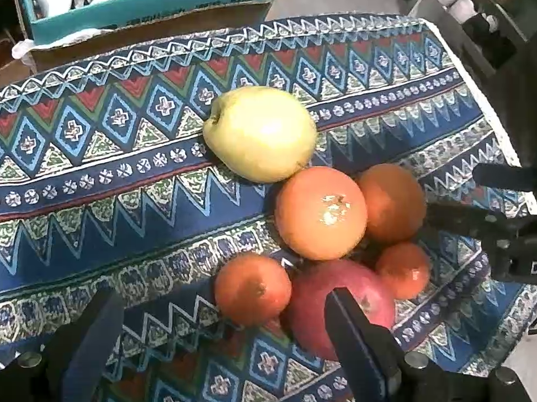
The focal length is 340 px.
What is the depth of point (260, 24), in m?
0.292
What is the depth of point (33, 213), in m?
0.205
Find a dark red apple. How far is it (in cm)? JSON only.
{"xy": [320, 279], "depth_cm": 20.1}
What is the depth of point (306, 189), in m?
0.217
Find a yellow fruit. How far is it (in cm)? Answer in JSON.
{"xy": [258, 129], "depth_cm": 21.3}
